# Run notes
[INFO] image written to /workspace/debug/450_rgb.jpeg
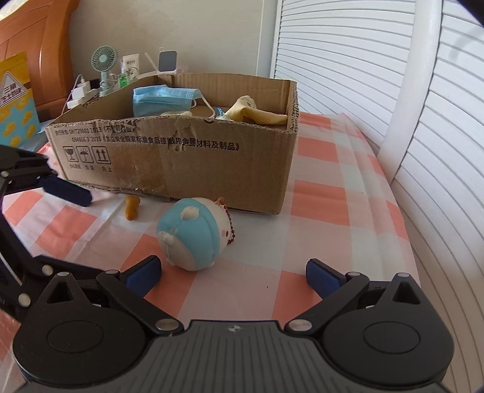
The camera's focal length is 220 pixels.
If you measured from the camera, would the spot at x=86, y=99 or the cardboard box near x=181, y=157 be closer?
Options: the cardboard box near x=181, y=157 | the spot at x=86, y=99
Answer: the cardboard box near x=181, y=157
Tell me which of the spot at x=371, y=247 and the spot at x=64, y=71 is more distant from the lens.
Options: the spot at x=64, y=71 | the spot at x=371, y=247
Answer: the spot at x=64, y=71
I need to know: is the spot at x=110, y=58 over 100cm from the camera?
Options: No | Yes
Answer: No
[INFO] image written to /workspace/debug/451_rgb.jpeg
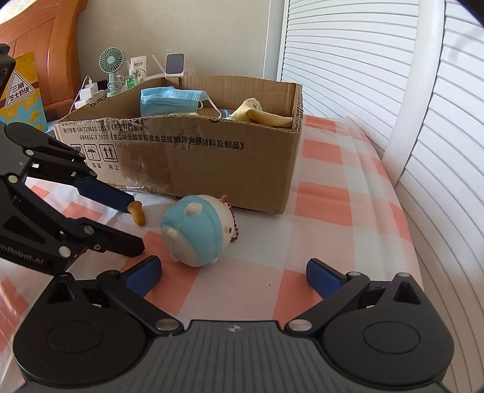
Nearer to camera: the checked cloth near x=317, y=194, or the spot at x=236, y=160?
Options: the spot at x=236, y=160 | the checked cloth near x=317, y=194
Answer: the spot at x=236, y=160
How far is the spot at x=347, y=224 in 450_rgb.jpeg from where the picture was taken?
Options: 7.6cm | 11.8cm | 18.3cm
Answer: 18.3cm
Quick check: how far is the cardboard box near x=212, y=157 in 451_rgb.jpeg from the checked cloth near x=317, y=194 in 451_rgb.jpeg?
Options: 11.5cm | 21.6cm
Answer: 11.5cm
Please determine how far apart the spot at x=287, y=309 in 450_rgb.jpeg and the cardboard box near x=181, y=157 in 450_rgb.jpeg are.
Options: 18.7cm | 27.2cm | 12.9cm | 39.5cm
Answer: 12.9cm
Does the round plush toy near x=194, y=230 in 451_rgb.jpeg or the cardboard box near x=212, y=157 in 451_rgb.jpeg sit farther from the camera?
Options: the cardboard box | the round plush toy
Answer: the cardboard box
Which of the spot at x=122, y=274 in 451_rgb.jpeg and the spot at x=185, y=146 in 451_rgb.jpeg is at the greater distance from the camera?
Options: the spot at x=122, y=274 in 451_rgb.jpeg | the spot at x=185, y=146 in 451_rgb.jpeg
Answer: the spot at x=185, y=146 in 451_rgb.jpeg
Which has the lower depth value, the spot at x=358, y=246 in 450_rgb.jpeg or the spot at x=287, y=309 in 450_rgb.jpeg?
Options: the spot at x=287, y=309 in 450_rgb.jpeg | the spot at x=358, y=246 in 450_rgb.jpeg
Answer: the spot at x=287, y=309 in 450_rgb.jpeg
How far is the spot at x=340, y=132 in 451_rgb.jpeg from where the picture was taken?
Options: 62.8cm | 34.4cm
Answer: 34.4cm
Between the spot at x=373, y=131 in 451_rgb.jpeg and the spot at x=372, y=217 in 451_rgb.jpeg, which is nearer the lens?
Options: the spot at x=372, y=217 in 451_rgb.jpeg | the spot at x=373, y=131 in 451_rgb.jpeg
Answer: the spot at x=372, y=217 in 451_rgb.jpeg
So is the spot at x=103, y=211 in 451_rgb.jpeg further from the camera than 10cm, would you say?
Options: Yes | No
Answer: Yes
